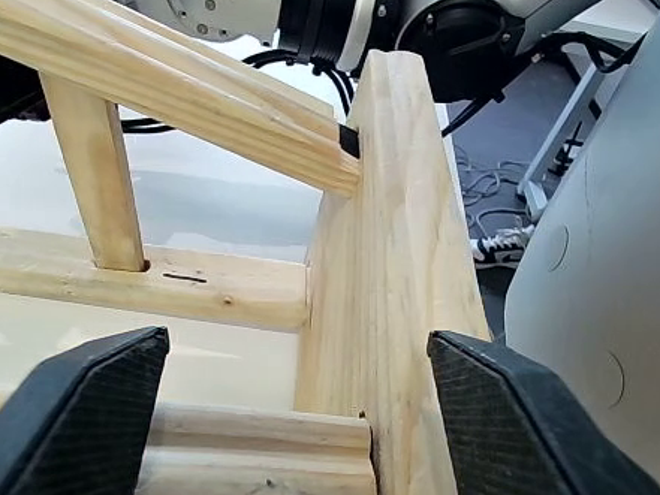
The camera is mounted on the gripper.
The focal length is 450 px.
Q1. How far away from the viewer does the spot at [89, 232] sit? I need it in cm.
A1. 23.1 centimetres

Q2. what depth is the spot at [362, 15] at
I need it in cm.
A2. 28.9 centimetres

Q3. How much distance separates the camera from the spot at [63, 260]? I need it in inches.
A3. 9.9 inches

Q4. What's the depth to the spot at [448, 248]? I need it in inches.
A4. 5.3 inches

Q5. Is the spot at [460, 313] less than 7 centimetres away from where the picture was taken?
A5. no

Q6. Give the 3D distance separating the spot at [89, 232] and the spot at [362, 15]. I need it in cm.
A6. 20.0 centimetres

